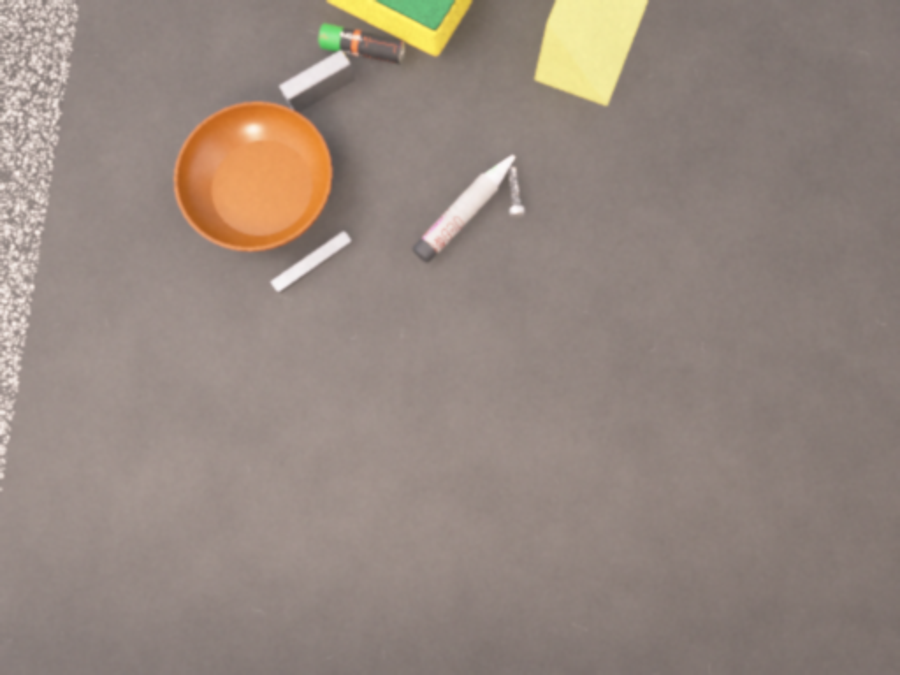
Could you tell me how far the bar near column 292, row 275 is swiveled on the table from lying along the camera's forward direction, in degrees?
56
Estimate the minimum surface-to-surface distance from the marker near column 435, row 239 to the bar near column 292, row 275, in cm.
4.7
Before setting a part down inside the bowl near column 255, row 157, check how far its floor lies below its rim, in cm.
2.3
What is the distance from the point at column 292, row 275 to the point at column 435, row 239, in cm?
10.9
